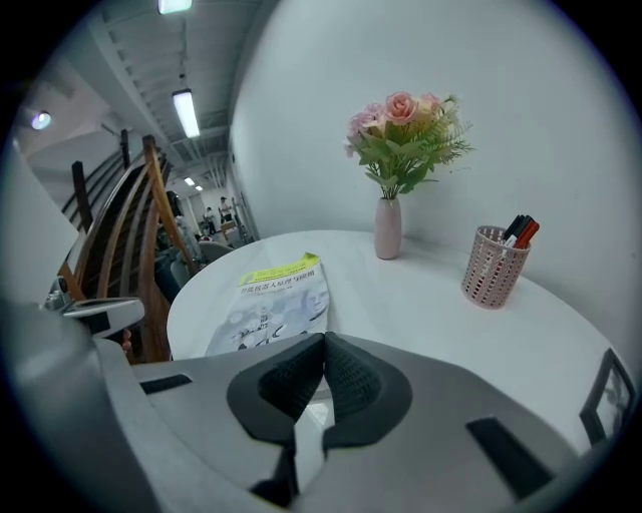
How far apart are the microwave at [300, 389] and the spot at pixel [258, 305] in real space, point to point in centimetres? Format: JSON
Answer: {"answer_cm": null}
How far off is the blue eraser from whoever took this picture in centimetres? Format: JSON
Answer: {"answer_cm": null}
What depth would a depth sensor at the camera report for the book in centimetres? Format: JSON
Answer: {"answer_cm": 24.6}
